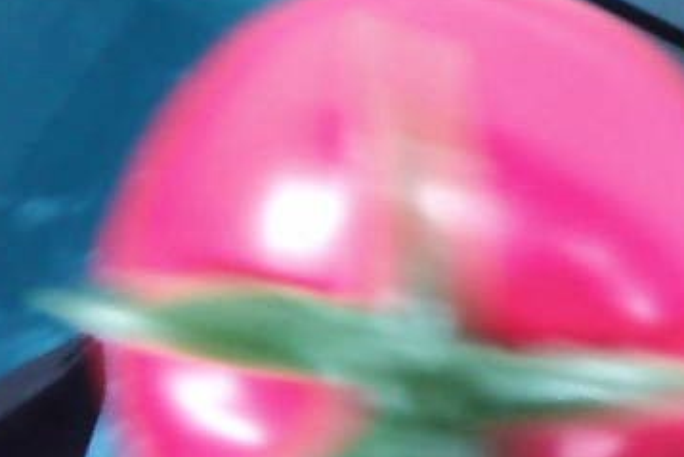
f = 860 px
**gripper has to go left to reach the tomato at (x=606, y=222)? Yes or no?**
no

